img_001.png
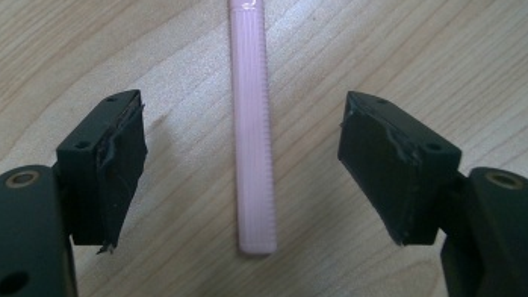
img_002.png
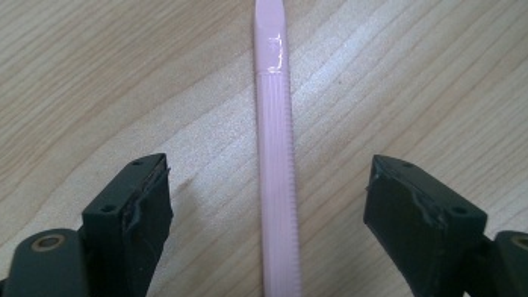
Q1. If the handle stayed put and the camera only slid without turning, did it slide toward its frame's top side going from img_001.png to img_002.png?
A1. Yes

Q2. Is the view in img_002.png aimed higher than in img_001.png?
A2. Yes

